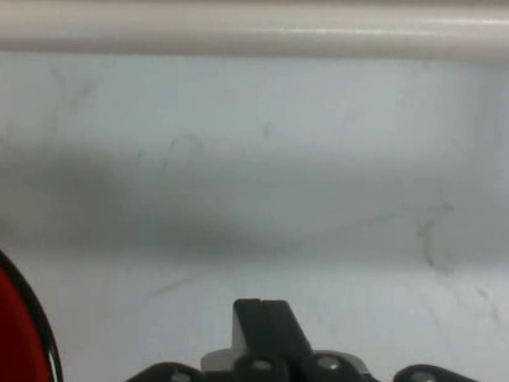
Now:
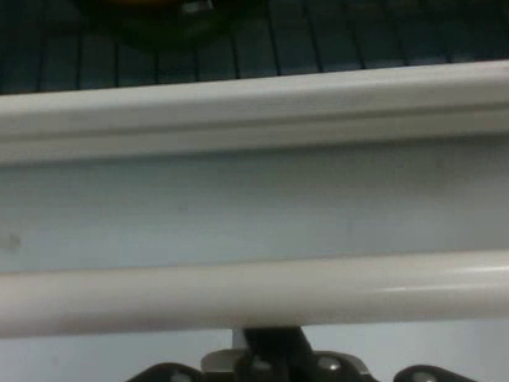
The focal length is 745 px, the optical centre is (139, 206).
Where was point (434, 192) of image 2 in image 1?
out of view
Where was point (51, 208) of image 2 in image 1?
out of view
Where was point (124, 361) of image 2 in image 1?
out of view
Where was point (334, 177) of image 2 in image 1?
out of view
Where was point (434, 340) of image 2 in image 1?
out of view
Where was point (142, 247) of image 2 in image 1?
out of view
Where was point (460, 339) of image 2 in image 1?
out of view
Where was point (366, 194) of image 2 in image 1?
out of view
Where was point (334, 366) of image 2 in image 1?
on the gripper
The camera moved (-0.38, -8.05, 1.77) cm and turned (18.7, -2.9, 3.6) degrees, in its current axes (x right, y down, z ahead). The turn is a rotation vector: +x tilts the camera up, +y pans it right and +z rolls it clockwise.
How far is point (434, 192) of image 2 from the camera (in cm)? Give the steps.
Same point in image 1: out of view, so can't triangulate
Depth ≈ 43.4 cm
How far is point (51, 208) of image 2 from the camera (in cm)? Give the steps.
Same point in image 1: out of view, so can't triangulate
Depth ≈ 45.2 cm
